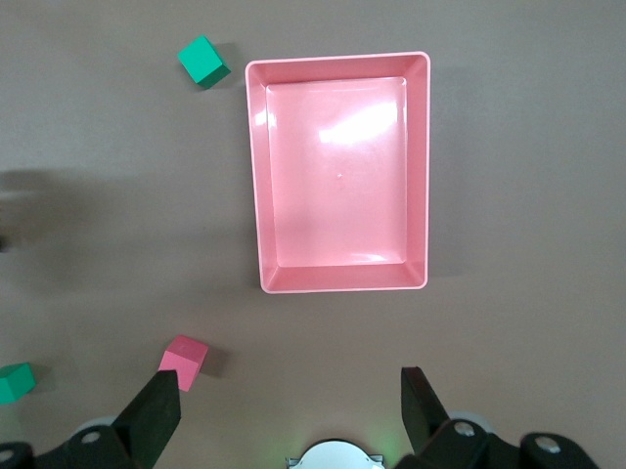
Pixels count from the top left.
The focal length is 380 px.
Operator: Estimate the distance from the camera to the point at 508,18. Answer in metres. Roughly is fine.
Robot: 0.56 meters.
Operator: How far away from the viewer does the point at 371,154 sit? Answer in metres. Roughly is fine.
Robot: 0.61 meters.
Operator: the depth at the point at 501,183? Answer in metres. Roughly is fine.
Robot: 0.61 meters.
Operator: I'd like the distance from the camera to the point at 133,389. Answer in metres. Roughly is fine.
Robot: 0.72 meters.
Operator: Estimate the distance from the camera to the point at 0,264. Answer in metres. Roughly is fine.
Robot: 0.67 meters.
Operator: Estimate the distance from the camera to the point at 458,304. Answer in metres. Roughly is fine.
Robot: 0.66 meters.
